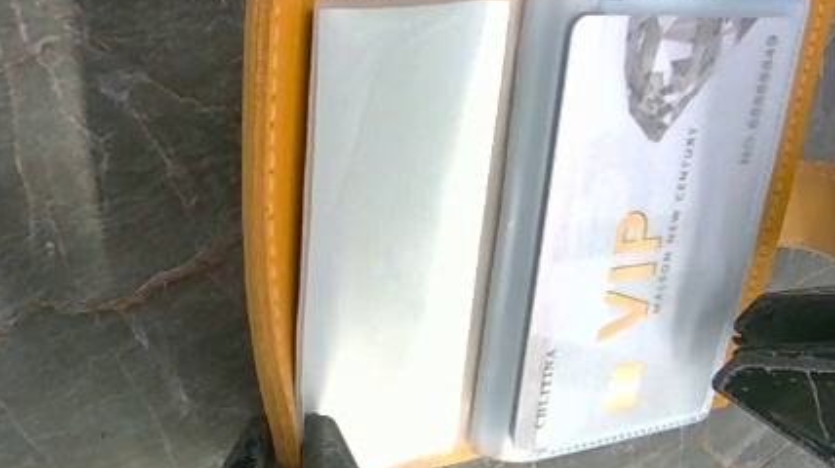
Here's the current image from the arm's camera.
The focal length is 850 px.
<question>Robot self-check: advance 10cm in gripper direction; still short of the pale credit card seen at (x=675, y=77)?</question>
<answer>Nope.</answer>
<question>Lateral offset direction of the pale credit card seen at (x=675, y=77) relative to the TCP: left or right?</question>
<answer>Right.</answer>
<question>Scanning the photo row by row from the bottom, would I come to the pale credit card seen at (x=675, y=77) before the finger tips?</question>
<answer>Nope.</answer>
